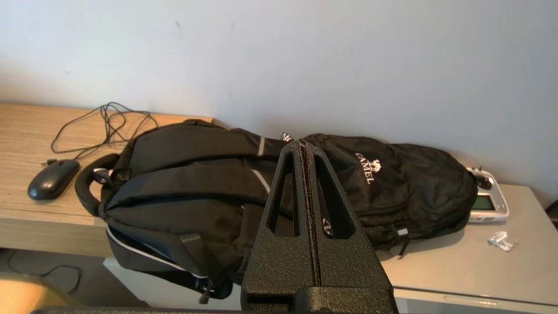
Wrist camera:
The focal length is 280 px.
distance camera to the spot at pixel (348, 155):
692 mm
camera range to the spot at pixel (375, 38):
582 mm
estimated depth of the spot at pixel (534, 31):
534 mm
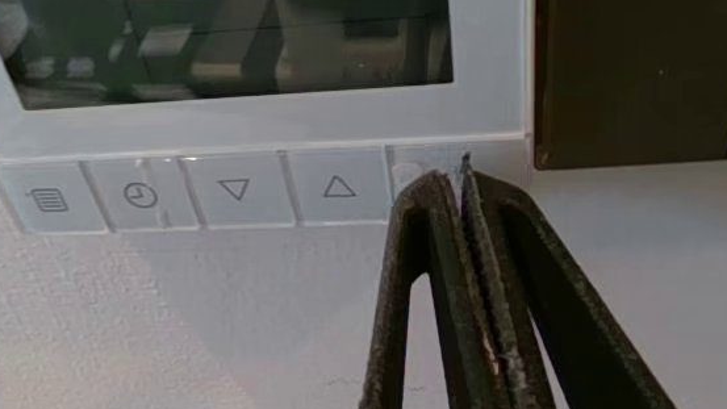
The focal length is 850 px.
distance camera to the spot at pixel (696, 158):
133 mm
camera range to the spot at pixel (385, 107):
122 mm
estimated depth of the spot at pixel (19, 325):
179 mm
